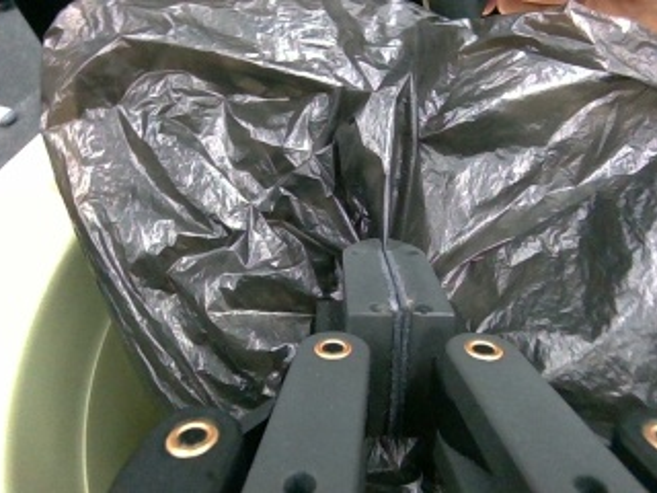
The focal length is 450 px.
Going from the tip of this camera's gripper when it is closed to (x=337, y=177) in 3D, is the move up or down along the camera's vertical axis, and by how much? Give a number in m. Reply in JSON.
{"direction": "up", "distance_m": 0.027}

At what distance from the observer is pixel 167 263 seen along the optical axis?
0.358 feet

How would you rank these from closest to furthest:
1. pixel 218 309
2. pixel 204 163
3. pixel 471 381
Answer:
pixel 471 381
pixel 218 309
pixel 204 163

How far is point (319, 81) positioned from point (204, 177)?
46 mm

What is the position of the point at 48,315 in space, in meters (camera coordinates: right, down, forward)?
(-0.081, 0.020, 0.130)

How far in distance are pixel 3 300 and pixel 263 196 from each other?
1.159ft

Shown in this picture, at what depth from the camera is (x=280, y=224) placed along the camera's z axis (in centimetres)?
12.0

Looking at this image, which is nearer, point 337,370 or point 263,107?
point 337,370

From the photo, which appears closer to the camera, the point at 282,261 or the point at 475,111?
the point at 282,261

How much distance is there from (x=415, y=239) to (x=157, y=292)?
0.219ft

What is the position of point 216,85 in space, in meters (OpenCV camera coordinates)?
(-0.035, -0.051, 0.142)

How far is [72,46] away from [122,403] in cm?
11.6

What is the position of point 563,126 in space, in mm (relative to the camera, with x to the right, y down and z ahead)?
(76, -39, 142)

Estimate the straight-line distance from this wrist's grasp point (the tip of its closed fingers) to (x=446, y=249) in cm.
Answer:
2.0

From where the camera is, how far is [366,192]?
0.123 m

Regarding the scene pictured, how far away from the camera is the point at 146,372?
0.105 metres

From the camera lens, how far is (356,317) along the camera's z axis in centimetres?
7.7

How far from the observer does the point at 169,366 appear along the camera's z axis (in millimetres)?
103

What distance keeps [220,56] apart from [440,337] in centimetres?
10.7

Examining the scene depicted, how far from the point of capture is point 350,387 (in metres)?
0.061

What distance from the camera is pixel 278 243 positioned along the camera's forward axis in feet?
0.381

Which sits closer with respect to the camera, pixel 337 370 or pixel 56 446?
pixel 337 370

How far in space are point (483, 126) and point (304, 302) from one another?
0.081 meters

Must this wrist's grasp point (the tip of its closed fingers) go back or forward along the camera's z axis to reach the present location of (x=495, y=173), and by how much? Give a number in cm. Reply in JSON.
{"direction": "forward", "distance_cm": 2.0}

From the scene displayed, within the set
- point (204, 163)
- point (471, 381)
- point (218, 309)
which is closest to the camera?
point (471, 381)

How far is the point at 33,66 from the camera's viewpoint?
182.0 cm

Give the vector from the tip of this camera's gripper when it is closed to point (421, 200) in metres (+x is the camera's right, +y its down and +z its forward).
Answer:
(0.014, -0.021, 0.013)
